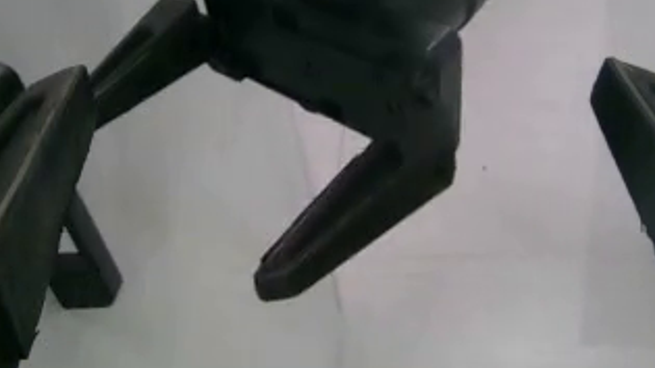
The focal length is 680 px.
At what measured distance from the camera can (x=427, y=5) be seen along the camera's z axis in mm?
213

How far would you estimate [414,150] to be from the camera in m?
0.222

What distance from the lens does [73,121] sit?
113 mm

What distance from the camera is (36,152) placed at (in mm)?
99

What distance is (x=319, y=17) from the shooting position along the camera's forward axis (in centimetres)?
21.8

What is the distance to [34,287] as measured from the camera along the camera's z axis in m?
0.096

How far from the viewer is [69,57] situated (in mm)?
282

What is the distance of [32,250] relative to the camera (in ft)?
0.312

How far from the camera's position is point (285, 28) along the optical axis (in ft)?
0.737

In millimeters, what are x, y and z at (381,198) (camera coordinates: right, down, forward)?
(17, 4, 225)
